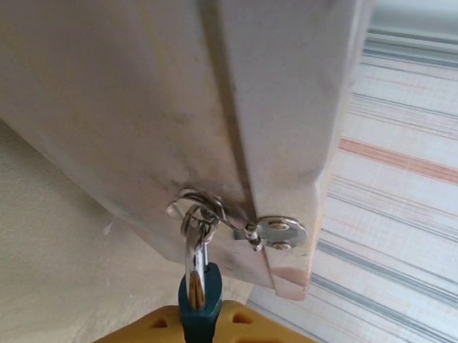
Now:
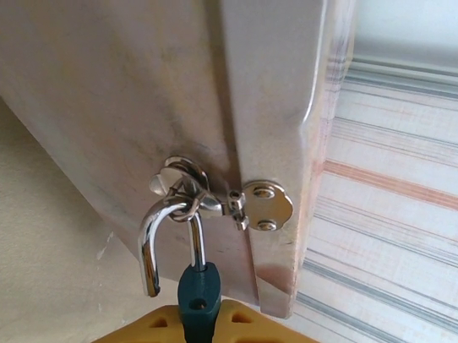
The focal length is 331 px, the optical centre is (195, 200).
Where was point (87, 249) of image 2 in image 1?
[94, 224]
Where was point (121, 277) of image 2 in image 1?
[128, 253]
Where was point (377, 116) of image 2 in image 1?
[389, 90]
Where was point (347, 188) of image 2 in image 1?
[356, 165]
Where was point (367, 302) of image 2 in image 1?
[373, 279]
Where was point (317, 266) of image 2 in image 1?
[323, 244]
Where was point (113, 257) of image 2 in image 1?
[120, 232]
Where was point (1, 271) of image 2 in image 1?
[8, 245]
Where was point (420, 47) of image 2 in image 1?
[439, 15]
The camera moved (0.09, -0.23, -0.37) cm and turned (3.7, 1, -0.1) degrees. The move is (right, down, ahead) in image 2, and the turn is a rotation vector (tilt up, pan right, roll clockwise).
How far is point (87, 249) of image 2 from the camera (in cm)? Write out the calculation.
In image 1: (94, 224)
Lens distortion: small
With the camera's turn undone = (94, 224) rotated by (-3.7, -1, 0.1) degrees = (87, 246)
Parallax in y = 246 − 249 = -3 px, too small to triangulate
Depth ≈ 19.2 cm
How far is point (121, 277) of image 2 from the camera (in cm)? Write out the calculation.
In image 1: (128, 253)
Lens distortion: small
With the camera's turn undone = (128, 253) rotated by (-3.7, -1, 0.1) degrees = (121, 275)
Parallax in y = 275 − 277 = -2 px, too small to triangulate
Depth ≈ 23.3 cm
